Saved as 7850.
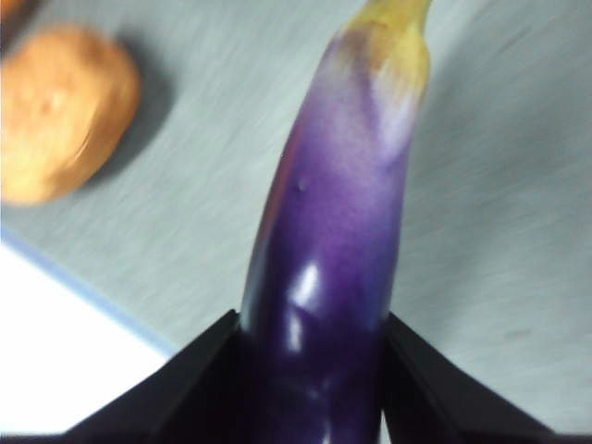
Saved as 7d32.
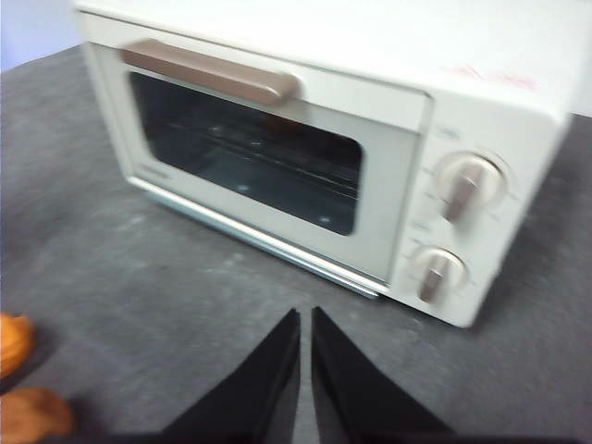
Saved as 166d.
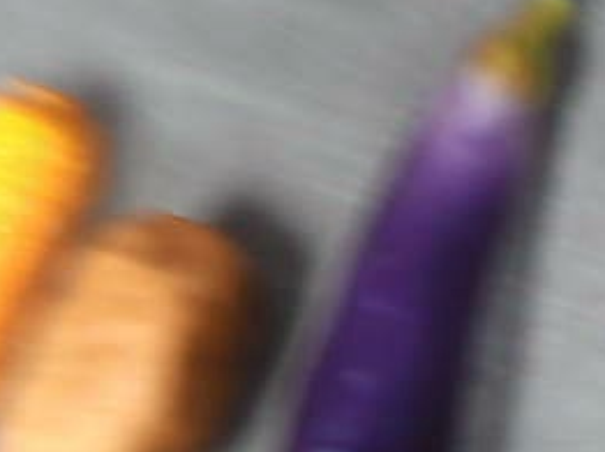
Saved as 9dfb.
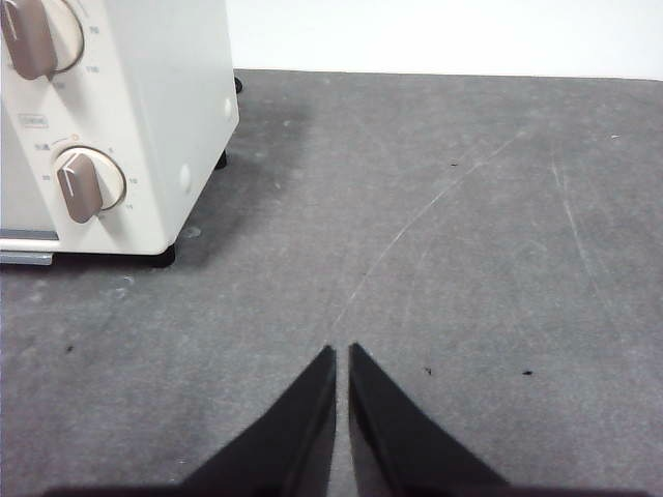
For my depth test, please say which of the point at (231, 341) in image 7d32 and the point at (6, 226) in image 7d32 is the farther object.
point at (6, 226) in image 7d32
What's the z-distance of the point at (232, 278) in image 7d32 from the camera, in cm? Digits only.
37.7
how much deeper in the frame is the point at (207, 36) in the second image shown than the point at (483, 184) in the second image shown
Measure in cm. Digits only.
4.0
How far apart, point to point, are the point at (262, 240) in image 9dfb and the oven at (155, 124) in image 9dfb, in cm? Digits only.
11.5
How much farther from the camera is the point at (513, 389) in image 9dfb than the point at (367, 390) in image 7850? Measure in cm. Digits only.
15.6
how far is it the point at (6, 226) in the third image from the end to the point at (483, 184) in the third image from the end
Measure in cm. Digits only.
45.3
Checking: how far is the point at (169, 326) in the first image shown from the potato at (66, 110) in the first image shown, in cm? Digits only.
13.1
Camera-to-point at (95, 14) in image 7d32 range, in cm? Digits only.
31.4
